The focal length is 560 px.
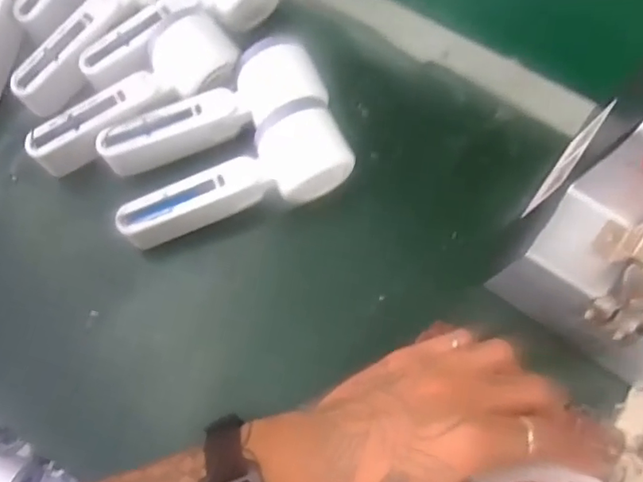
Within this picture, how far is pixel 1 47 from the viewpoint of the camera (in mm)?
411

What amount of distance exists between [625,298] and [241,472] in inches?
9.22

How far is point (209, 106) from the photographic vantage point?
392 millimetres

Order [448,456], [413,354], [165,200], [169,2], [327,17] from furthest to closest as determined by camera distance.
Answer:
[327,17] → [169,2] → [165,200] → [413,354] → [448,456]

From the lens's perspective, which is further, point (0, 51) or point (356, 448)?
point (0, 51)

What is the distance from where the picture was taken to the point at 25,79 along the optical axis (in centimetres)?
38.2

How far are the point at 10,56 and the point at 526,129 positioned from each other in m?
0.407

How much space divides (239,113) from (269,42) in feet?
0.183

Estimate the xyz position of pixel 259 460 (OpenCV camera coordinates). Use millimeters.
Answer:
(-34, 117, 294)

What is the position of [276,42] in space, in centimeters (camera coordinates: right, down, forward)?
(-3.4, -14.3, 40.6)

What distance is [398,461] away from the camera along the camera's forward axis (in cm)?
27.9

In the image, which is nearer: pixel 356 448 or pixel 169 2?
pixel 356 448

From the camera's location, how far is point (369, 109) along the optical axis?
44.5 centimetres

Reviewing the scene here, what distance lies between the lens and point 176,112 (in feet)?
1.271

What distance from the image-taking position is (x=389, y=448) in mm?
283

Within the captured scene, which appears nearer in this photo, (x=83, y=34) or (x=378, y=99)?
(x=83, y=34)

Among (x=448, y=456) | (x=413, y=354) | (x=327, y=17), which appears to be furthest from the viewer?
(x=327, y=17)

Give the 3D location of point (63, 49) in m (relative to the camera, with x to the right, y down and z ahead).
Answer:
(-0.187, -0.138, 0.392)

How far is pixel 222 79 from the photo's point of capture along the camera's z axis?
0.405m

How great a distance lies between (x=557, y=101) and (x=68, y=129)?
373 mm

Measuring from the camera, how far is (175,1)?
1.342 feet

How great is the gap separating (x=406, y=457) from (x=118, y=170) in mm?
283

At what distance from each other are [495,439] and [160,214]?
242 mm
